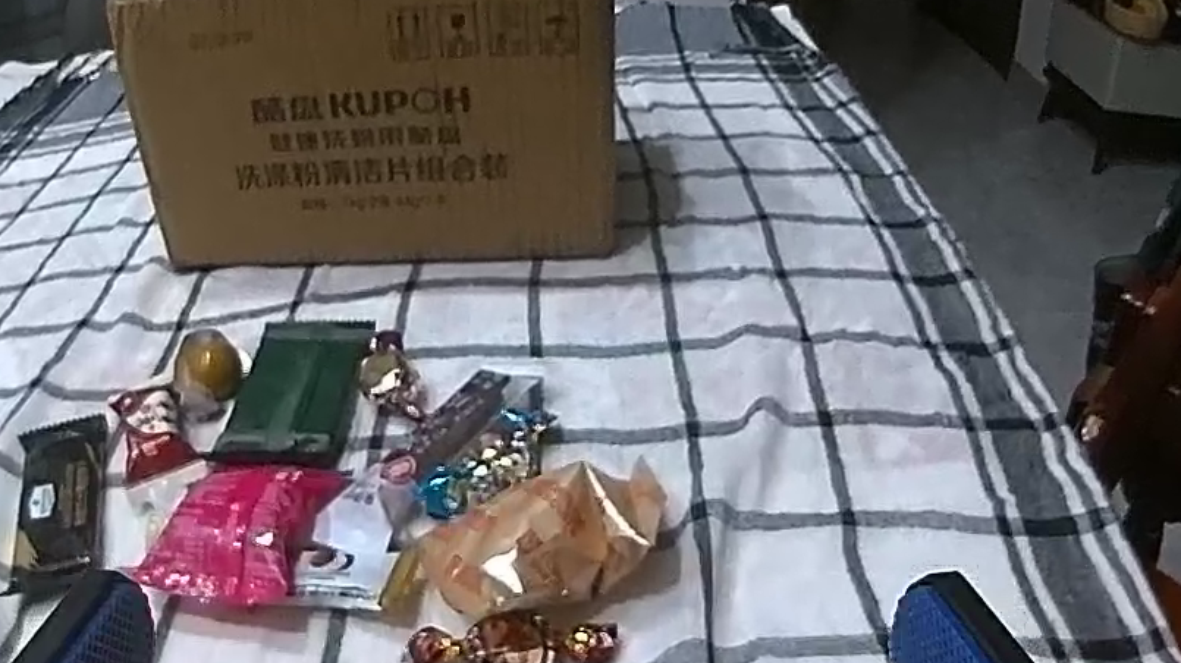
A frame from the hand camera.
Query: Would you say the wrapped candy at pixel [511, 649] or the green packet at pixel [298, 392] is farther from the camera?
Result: the green packet
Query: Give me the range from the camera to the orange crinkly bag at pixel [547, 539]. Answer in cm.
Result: 25.4 cm
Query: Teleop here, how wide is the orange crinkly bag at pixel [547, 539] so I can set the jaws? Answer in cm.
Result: 4.0 cm
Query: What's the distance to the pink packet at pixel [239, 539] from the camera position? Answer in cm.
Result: 27.4 cm
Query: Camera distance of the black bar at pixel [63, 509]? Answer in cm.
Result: 30.7 cm
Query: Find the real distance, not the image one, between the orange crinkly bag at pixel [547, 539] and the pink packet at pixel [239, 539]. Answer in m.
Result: 0.100 m
